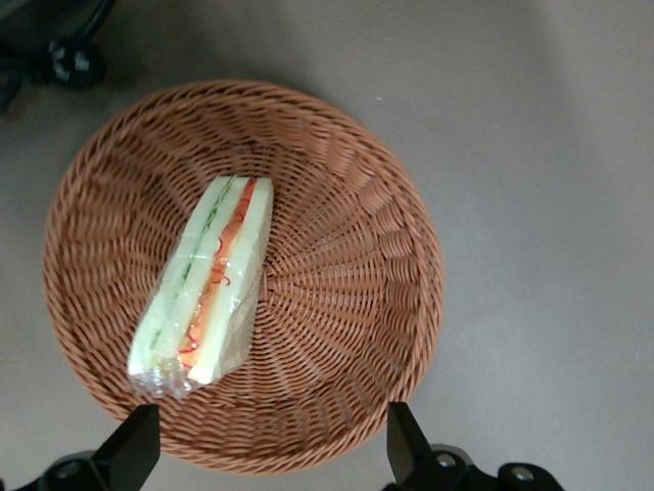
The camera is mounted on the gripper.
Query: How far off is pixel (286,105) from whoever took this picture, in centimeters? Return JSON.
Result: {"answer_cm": 26}
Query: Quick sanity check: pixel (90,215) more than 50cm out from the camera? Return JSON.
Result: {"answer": false}
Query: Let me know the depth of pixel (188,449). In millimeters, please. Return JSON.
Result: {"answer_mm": 309}
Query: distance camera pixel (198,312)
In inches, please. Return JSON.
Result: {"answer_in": 9}
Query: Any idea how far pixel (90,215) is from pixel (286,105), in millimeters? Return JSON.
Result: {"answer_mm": 171}
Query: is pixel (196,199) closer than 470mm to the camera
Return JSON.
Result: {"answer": true}
